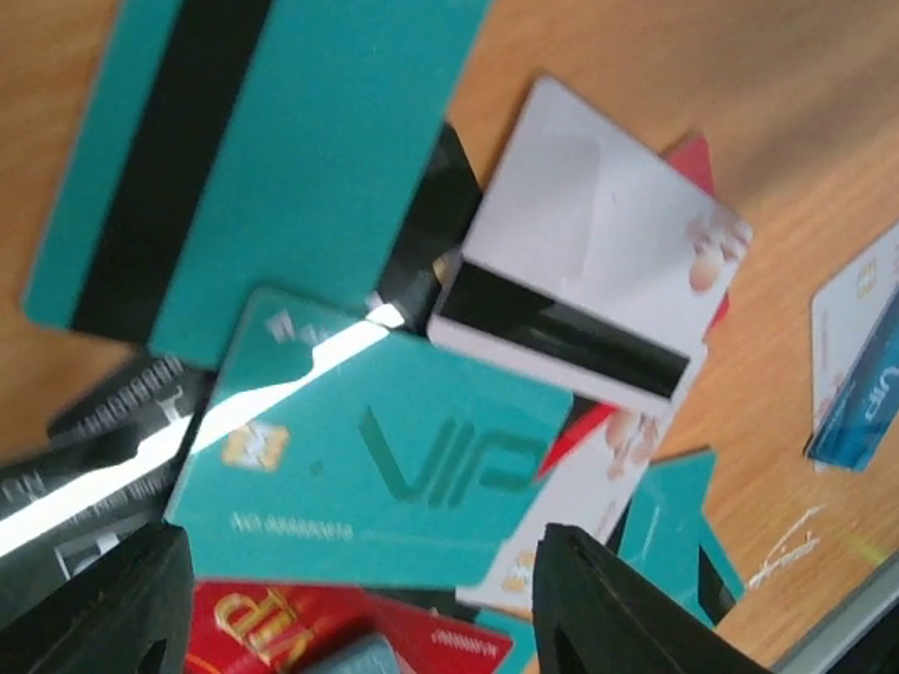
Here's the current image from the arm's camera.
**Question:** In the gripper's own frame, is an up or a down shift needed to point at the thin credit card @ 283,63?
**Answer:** Up

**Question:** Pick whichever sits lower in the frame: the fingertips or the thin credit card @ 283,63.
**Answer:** The fingertips

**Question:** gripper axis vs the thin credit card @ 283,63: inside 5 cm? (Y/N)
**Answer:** N

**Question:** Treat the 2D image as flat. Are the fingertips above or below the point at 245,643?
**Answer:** Above

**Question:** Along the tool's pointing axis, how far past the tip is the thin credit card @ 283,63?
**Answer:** Around 35 mm

